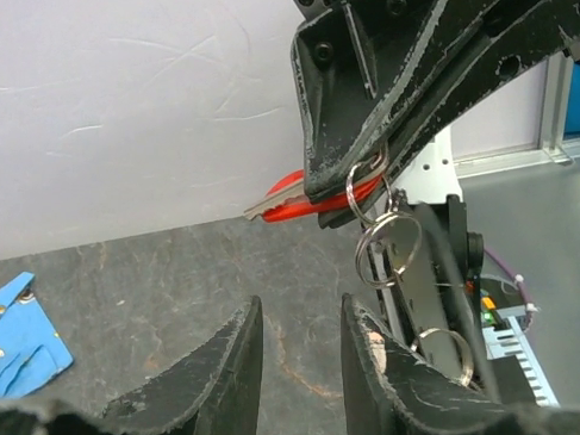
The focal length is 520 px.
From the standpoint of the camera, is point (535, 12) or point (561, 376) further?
point (561, 376)

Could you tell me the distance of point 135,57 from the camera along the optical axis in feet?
2.247

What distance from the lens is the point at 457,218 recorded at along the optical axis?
0.446 metres

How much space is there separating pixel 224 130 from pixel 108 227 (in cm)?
25.3

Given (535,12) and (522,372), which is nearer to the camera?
(535,12)

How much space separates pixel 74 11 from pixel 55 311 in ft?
1.253

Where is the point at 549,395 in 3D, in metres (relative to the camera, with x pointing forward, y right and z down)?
(0.446, 0.234, 0.160)

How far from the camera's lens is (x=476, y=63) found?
16.4cm

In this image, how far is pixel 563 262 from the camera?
57.2 cm

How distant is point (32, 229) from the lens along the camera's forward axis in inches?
32.49

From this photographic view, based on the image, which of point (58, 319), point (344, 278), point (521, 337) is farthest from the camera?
point (58, 319)

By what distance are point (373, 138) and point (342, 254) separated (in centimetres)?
52.5

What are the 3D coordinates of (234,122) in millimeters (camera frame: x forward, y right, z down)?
(738, -78, -134)

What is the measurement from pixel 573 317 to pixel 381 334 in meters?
0.489

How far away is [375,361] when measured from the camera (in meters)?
0.093

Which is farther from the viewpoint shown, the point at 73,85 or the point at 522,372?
the point at 73,85

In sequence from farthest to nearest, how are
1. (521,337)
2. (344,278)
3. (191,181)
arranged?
(191,181), (344,278), (521,337)

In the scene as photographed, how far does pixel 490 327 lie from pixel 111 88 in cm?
56.2

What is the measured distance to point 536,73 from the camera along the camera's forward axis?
28.09 inches

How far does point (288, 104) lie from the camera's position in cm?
72.7

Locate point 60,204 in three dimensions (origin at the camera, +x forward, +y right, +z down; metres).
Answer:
(0.803, -0.353, -0.020)

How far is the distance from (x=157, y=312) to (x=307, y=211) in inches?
20.82

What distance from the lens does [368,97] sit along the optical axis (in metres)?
0.159
